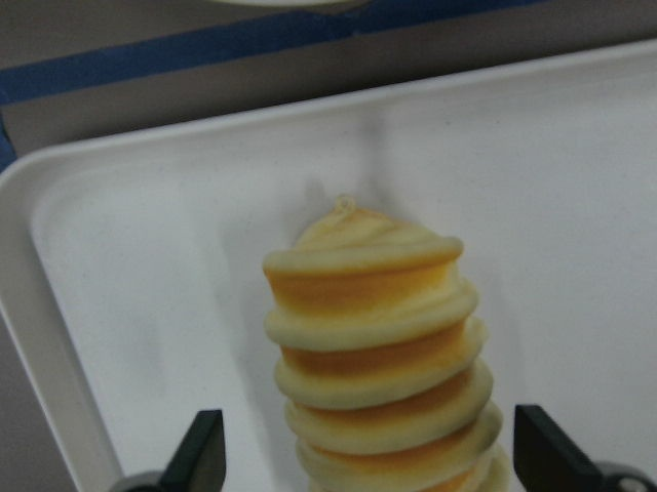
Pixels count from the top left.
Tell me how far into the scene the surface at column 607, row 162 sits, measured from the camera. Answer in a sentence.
From the viewpoint of this photo, the surface at column 607, row 162 is 15.1 cm away.

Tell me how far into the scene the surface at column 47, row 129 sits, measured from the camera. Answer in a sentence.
From the viewpoint of this photo, the surface at column 47, row 129 is 14.9 cm away.

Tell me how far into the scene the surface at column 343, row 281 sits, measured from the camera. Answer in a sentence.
From the viewpoint of this photo, the surface at column 343, row 281 is 12.2 cm away.

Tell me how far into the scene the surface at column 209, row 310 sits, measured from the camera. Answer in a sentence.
From the viewpoint of this photo, the surface at column 209, row 310 is 16.6 cm away.

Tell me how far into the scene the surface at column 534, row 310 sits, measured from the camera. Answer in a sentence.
From the viewpoint of this photo, the surface at column 534, row 310 is 16.6 cm away.

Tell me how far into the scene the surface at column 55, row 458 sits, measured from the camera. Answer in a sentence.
From the viewpoint of this photo, the surface at column 55, row 458 is 18.8 cm away.

